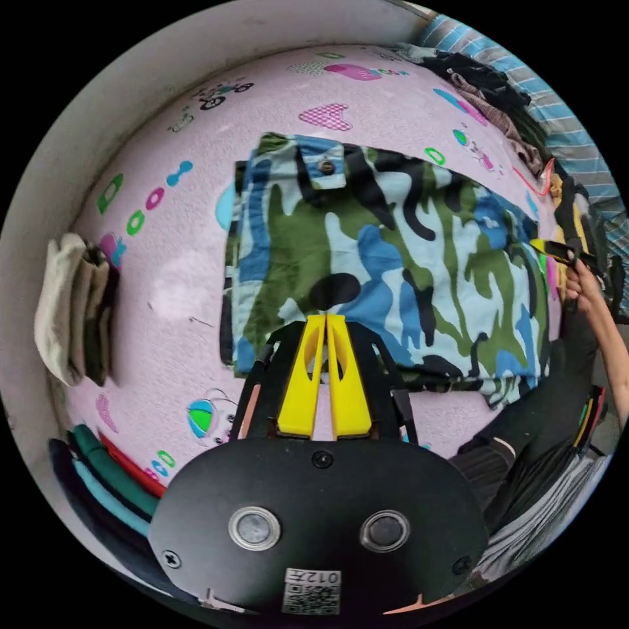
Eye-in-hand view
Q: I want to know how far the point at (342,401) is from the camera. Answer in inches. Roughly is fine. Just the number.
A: 3
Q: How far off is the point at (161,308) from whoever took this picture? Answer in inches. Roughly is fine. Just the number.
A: 8
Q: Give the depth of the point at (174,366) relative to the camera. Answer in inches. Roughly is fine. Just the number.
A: 8
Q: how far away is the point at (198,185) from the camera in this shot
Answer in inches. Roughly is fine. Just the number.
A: 8
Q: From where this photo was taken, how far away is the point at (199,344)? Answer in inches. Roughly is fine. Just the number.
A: 8
